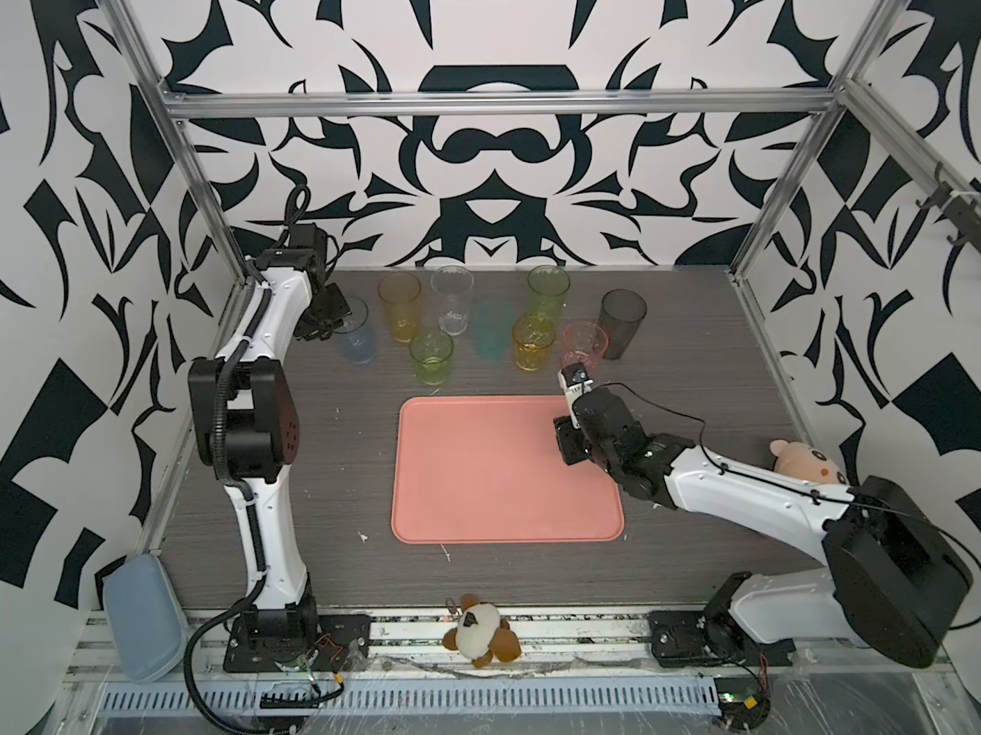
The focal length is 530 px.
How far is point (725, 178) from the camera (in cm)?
111.7
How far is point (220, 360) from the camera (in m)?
0.57
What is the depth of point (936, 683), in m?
0.73
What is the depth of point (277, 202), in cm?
114.4
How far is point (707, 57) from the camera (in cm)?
91.5
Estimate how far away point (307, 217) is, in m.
1.20
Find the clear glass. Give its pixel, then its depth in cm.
(452, 284), 103.8 cm
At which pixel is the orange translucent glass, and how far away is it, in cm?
(401, 290), 101.6 cm
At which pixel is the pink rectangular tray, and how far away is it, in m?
(495, 475), 0.913 m
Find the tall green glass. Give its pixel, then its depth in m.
(549, 284), 1.043 m
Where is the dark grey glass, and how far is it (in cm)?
(622, 311), 99.3 cm
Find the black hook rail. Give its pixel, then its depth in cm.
(975, 224), 66.2 cm
